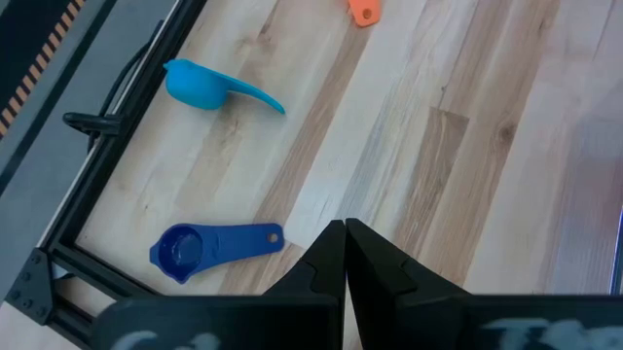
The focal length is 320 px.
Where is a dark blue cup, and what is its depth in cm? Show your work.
Position in the image: (209, 252)
Edge pixels: (151, 263), (270, 223)
Size in the image = sqrt((270 - 151)**2 + (263 - 223)**2) = 126 px
Physical size ~ 12.7 cm
Distance from the camera = focal length * physical size / size in the image = 320 * 12.7 / 126 = 32.3 cm
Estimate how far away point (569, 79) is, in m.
0.309
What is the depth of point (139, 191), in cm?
36.7
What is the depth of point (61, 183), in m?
1.450
